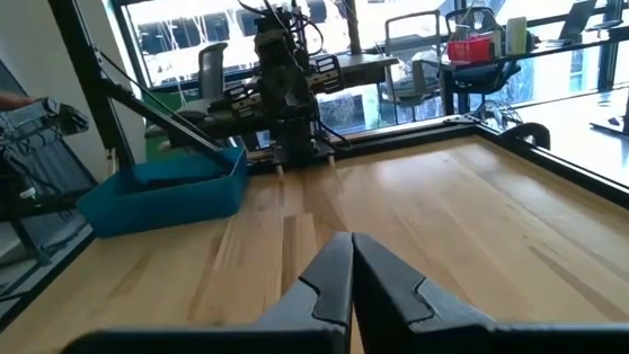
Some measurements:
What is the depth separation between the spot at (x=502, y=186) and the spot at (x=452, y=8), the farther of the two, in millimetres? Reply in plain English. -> The spot at (x=452, y=8) is 2803 millimeters farther back.
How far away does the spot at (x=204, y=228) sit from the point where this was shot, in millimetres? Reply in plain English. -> It's about 572 millimeters away.
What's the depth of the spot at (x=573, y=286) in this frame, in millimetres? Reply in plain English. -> The depth is 322 millimeters.
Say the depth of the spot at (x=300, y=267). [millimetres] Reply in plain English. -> Around 428 millimeters.
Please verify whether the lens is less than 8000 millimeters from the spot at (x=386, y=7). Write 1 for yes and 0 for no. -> 1
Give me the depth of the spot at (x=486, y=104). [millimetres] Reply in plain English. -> Around 3279 millimeters.
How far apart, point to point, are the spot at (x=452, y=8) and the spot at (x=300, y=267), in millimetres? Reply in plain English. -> They're about 3576 millimeters apart.
